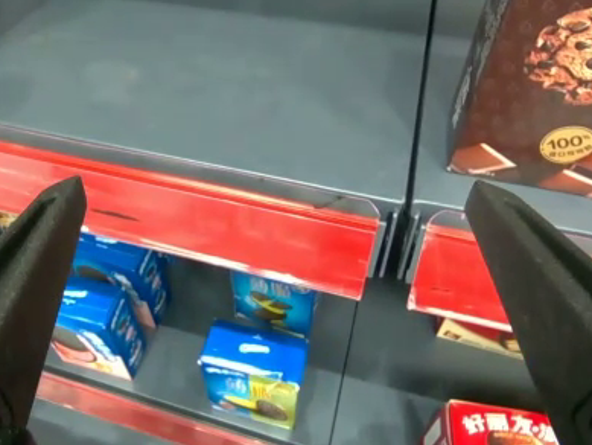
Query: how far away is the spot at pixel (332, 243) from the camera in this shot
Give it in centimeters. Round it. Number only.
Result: 23
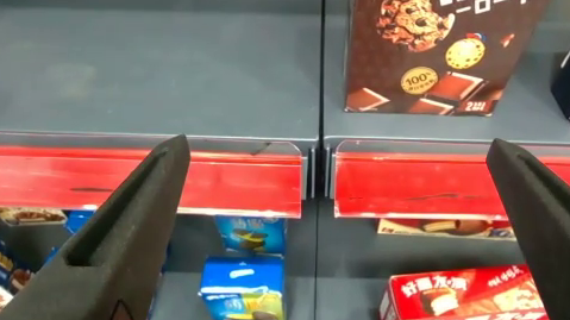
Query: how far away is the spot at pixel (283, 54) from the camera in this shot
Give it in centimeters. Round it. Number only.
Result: 28
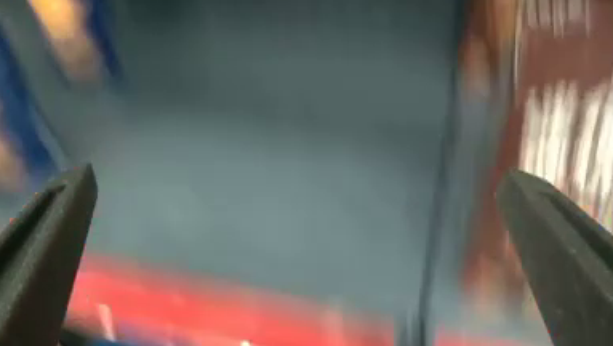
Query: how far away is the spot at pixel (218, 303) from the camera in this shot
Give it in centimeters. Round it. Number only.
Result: 32
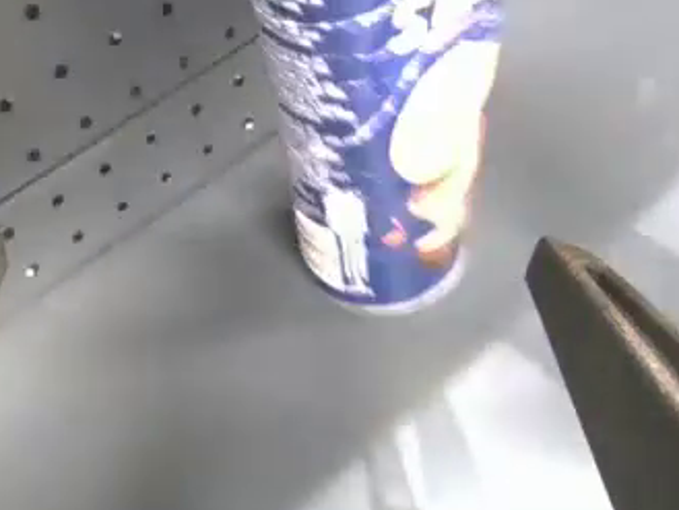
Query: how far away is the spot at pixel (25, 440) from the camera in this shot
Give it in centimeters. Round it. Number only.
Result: 24
